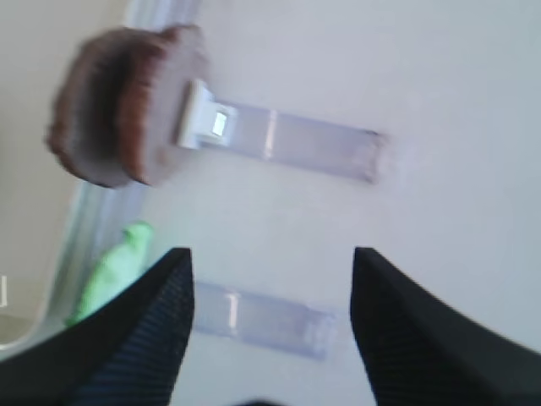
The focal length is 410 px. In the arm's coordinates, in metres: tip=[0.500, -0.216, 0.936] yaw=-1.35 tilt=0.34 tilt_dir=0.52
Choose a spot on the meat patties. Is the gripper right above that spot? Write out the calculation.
Meat patties: pixel (119, 118)
Going straight down, the gripper lands at: (293, 214)
Error right in the picture ≈ -0.076 m
Error up in the picture ≈ 0.054 m
Picture right, in the arm's axes = (cos(yaw), sin(yaw)) = (cos(-1.35), sin(-1.35)) = (0.219, -0.976)
Picture up, in the arm's axes = (-sin(yaw), cos(yaw)) = (0.976, 0.219)
Move = error right · picture right + error up · picture up = -0.076 · (0.219, -0.976) + 0.054 · (0.976, 0.219) = (0.036, 0.086) m
New position = tip + move = (0.500, -0.216) + (0.036, 0.086) = (0.536, -0.130) m
Length of the move = √(0.036² + 0.086²) = 0.093 m
Lined up (within 0.02 m)? 0.093 ≥ 0.02, so no
